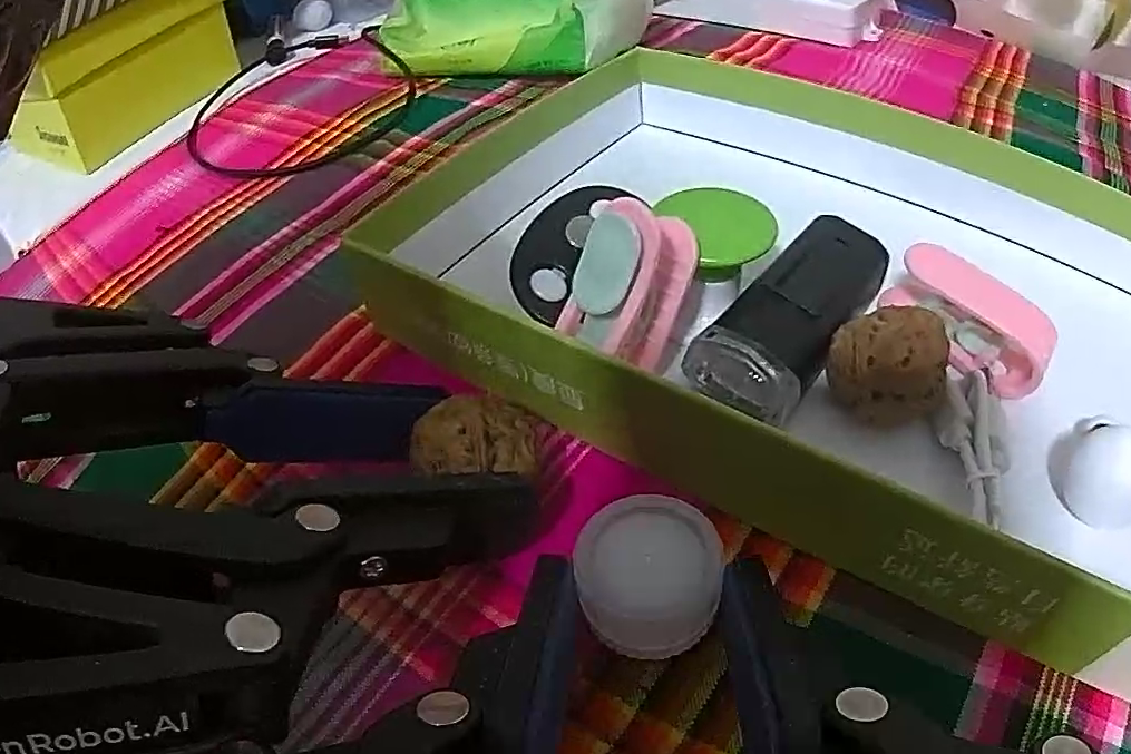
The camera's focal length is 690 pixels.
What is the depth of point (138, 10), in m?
0.30
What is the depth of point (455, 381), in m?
0.18
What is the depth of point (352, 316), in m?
0.20
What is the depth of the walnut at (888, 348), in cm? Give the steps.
Actual size ≈ 2.8 cm
Opposite edges: (888, 306), (888, 426)
Size in pixels = 426 − 306 = 120 px
Depth = focal length × actual size ÷ size in pixels = 690 × 2.8 ÷ 120 = 16.1 cm
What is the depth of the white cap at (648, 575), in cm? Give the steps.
Actual size ≈ 3.0 cm
Opposite edges: (648, 495), (648, 658)
Size in pixels = 658 − 495 = 163 px
Depth = focal length × actual size ÷ size in pixels = 690 × 3.0 ÷ 163 = 12.7 cm
